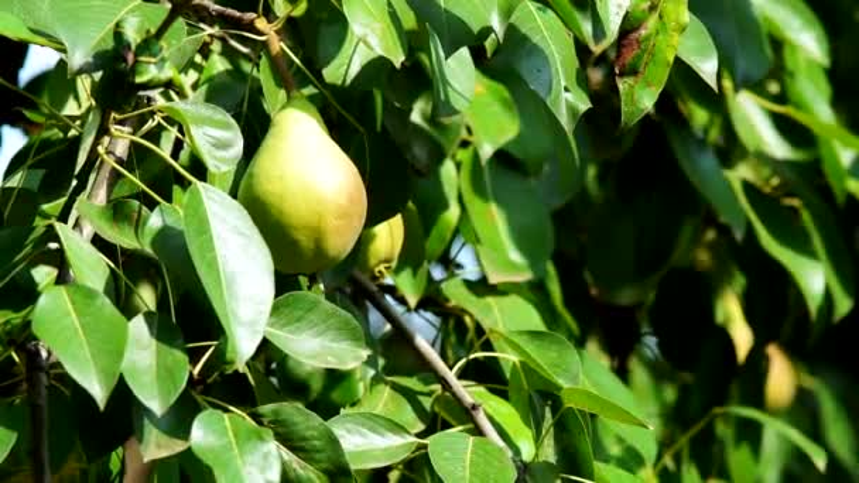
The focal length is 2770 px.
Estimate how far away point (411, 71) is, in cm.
172.6
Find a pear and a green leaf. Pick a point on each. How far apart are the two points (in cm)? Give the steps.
Pear: at (304, 192), depth ≈ 149.1 cm
Green leaf: at (230, 266), depth ≈ 139.8 cm
Offset across the image ≈ 5.1 cm
Depth offset = 149.1 - 139.8 = 9.3 cm
Total distance = √(offset across the image² + depth offset²) = √(5.1² + 9.3²) = 10.6 cm
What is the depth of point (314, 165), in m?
1.501
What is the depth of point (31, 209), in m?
1.586
